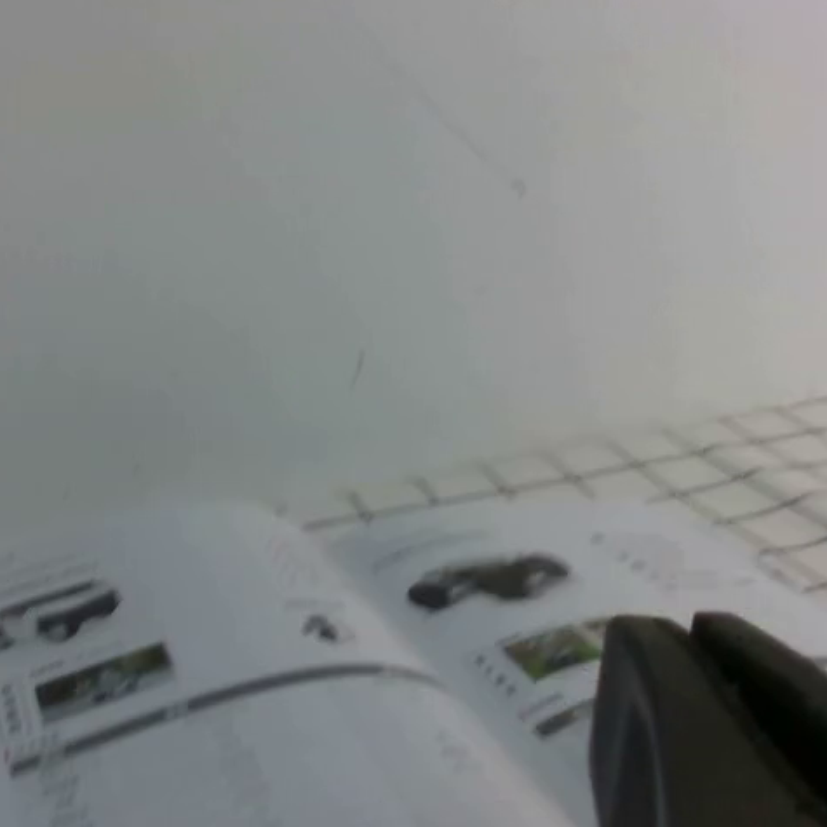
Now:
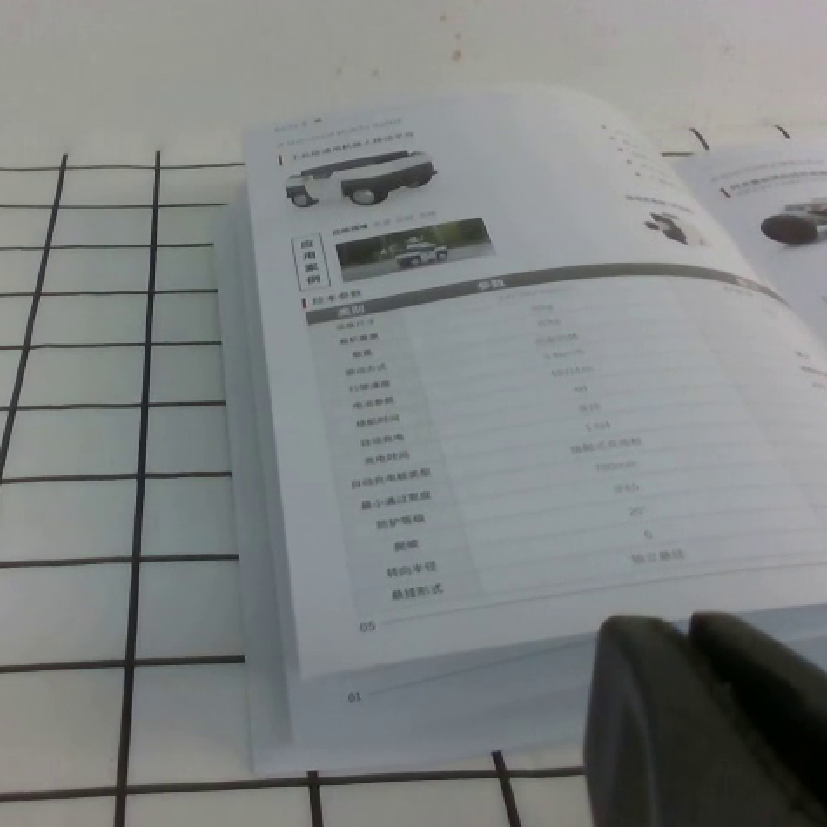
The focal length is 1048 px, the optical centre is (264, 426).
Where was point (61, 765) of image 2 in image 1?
out of view
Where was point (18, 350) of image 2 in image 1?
out of view
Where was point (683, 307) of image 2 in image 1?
[337, 707]
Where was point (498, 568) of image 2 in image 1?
out of view
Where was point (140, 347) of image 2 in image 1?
out of view
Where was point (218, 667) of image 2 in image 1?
out of view
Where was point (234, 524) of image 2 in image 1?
out of view
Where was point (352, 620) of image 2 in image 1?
out of view
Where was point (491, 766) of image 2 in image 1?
out of view
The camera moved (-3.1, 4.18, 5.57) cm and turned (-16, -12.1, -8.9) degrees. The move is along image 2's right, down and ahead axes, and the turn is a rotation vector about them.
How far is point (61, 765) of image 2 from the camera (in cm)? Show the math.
Same point in image 1: out of view, so can't triangulate
Estimated depth ≈ 27.2 cm
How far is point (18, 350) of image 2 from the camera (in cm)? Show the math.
Same point in image 1: out of view, so can't triangulate
Estimated depth ≈ 41.1 cm
